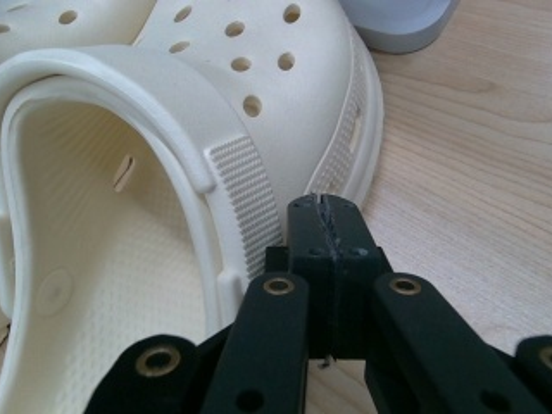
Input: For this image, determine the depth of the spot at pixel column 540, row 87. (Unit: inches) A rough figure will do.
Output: 6 inches
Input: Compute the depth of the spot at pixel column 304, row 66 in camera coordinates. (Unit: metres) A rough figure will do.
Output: 0.13 metres
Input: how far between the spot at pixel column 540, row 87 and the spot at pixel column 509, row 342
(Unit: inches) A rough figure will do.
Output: 4 inches
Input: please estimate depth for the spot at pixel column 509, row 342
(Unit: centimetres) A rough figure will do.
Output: 13 centimetres
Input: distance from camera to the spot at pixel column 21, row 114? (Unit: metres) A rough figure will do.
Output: 0.10 metres
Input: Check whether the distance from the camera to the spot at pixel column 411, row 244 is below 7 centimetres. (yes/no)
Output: no
